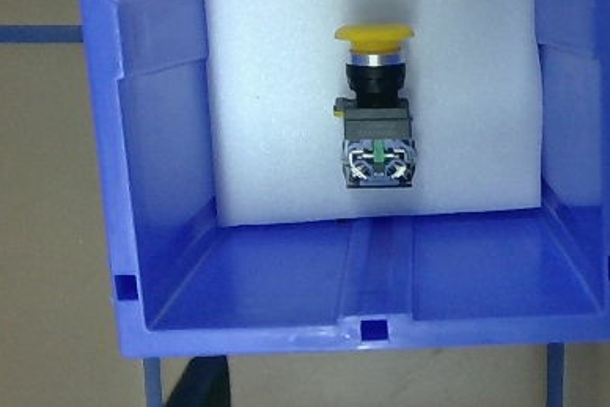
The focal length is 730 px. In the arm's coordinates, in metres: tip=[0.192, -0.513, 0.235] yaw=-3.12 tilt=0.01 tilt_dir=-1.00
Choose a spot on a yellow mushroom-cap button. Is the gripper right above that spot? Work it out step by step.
Yellow mushroom-cap button: pixel (368, 38)
Where the gripper would land: (431, 173)
Gap right in the image ~ -0.029 m
Gap up in the image ~ 0.072 m
Image right, in the arm's axes = (cos(yaw), sin(yaw)) = (cos(-3.12), sin(-3.12)) = (-1.000, -0.022)
Image up, in the arm's axes = (-sin(yaw), cos(yaw)) = (0.022, -1.000)
Move = gap right * image right + gap up * image up = -0.029 * (-1.000, -0.022) + 0.072 * (0.022, -1.000) = (0.031, -0.071) m
New position = tip + move = (0.192, -0.513) + (0.031, -0.071) = (0.223, -0.584) m
Distance to move = sqrt(0.031**2 + (-0.071)**2) = 0.077 m
Lined up (within 0.02 m)? 0.077 >= 0.02, so no
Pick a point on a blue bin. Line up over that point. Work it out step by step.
Blue bin: pixel (525, 277)
Where the gripper would land: (431, 173)
Gap right in the image ~ 0.037 m
Gap up in the image ~ -0.033 m
Image right, in the arm's axes = (cos(yaw), sin(yaw)) = (cos(-3.12), sin(-3.12)) = (-1.000, -0.022)
Image up, in the arm's axes = (-sin(yaw), cos(yaw)) = (0.022, -1.000)
Move = gap right * image right + gap up * image up = 0.037 * (-1.000, -0.022) + (-0.033) * (0.022, -1.000) = (-0.038, 0.032) m
New position = tip + move = (0.192, -0.513) + (-0.038, 0.032) = (0.154, -0.481) m
Distance to move = sqrt((-0.038)**2 + 0.032**2) = 0.050 m
Lined up before the move (within 0.02 m)? 0.050 >= 0.02, so no
